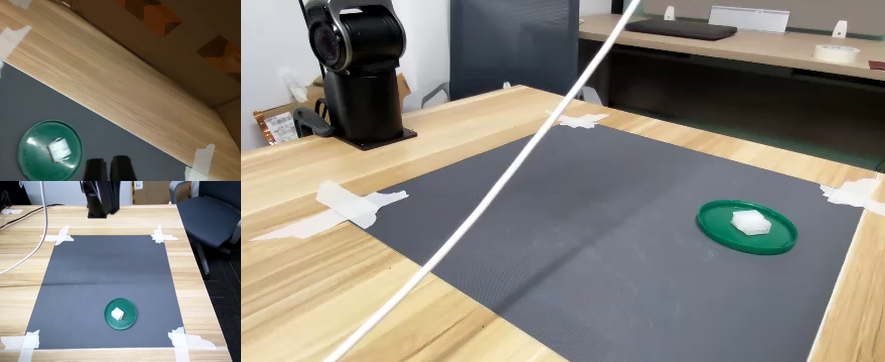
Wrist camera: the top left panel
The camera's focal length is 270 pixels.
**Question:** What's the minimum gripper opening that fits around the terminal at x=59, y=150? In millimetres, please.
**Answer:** 26 mm

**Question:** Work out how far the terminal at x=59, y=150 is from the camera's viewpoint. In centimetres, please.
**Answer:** 38.7 cm

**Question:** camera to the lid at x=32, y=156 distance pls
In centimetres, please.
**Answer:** 38.2 cm

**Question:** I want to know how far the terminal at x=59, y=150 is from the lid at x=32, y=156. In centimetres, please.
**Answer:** 3.7 cm

